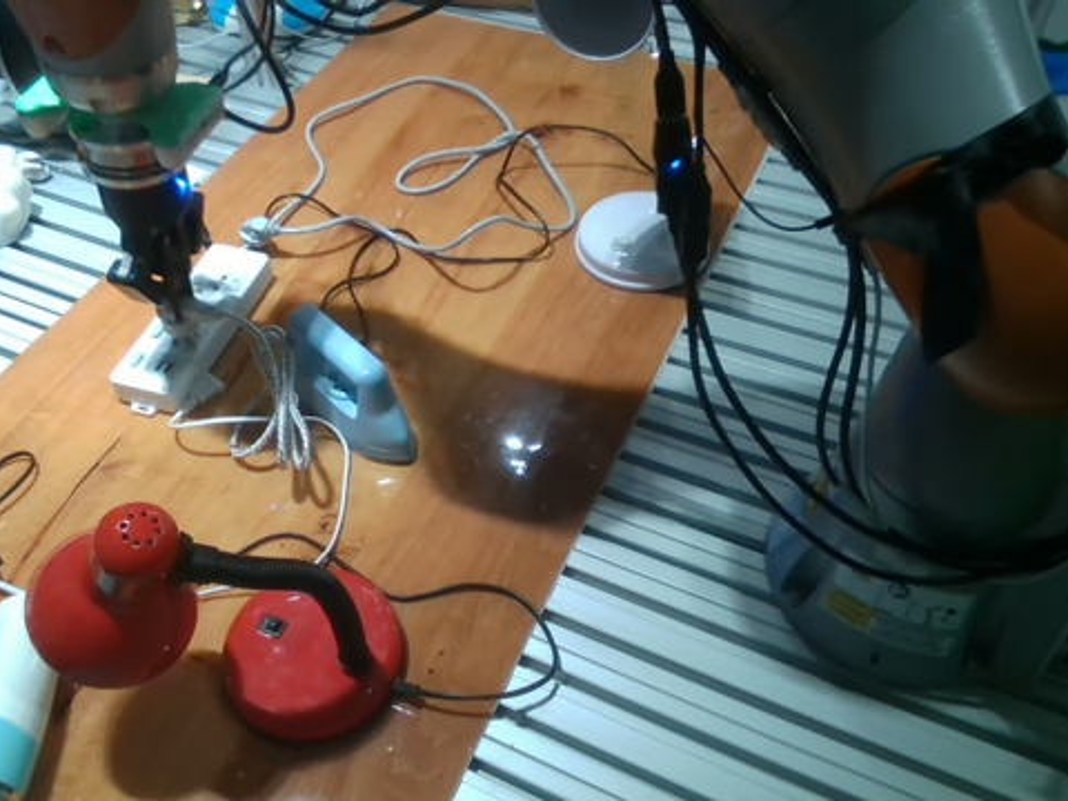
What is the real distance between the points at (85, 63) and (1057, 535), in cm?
73.3
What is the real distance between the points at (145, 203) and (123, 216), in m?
0.03
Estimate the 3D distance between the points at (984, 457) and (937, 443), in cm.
2.8
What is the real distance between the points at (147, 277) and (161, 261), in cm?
3.6
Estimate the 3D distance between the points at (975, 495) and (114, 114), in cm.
66.7
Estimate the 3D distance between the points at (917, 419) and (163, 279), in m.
0.63
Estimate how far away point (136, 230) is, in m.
0.86
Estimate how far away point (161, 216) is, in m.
0.86
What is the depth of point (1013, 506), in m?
0.65
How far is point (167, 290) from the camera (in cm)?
93.3
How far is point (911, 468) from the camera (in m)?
0.67
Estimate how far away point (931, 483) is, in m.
0.66
